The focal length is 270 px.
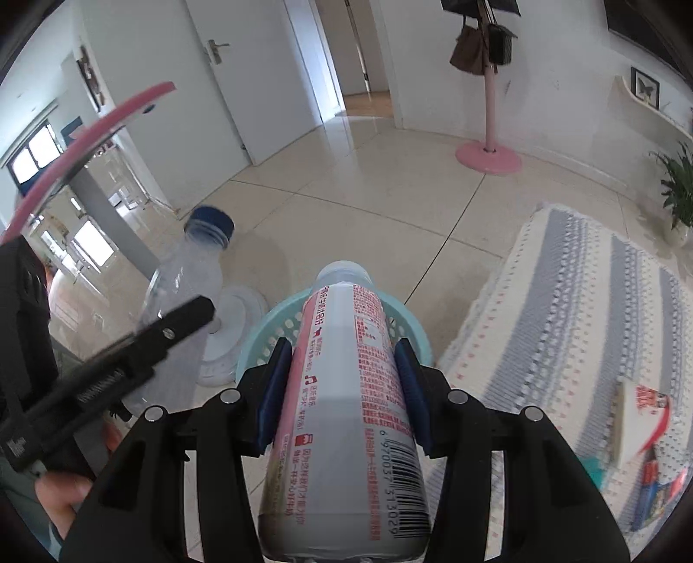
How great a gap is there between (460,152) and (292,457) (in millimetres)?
1512

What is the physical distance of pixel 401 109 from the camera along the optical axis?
1.500m

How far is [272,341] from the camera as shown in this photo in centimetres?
40.9

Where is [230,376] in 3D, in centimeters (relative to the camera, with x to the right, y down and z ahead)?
(-34.5, 28.3, 71.0)

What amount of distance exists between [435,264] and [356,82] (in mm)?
2936

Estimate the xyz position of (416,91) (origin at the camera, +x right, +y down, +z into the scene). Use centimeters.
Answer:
(44.3, -119.2, 132.7)

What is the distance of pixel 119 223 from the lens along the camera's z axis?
440mm

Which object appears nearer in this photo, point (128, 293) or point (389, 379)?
point (389, 379)

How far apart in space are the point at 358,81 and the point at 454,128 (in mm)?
1963

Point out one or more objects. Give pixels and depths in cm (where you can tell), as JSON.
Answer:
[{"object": "pink-and-white labelled bottle", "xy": [346, 411], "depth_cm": 7.3}, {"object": "pink coat stand", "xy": [489, 151], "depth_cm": 115.2}, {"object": "striped knitted cloth", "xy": [584, 328]}, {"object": "light teal plastic basket", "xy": [285, 325], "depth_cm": 42.2}, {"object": "clear bottle", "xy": [186, 277]}]

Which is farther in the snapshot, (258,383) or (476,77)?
(476,77)

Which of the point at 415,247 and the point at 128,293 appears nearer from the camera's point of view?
the point at 415,247

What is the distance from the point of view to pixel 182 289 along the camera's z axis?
158mm

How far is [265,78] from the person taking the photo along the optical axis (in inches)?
56.03

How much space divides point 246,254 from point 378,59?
9.297 ft

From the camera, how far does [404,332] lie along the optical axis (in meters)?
0.365

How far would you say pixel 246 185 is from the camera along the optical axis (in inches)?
60.66

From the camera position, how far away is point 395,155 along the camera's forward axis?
1358mm
